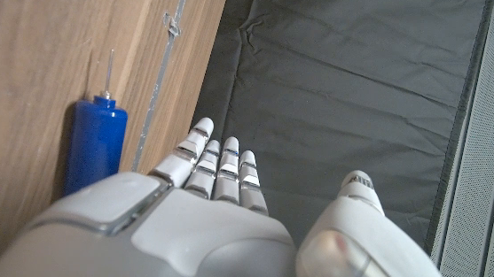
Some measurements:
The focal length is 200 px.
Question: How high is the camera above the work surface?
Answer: It's 0.122 meters up.

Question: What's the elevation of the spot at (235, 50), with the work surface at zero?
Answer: It's 0.063 meters up.

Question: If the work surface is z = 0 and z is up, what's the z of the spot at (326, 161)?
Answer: Its height is 0.410 meters.

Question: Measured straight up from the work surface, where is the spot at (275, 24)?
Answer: It's 0.152 meters up.

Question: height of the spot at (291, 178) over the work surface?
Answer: It's 0.316 meters up.

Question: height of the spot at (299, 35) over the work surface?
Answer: Its height is 0.230 meters.

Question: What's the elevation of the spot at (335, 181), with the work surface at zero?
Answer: Its height is 0.455 meters.

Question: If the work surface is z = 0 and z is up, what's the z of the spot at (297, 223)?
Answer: Its height is 0.371 meters.

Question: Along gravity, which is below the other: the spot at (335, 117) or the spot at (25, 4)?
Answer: It's the spot at (25, 4).

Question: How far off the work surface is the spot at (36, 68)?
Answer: It's 0.000 meters up.

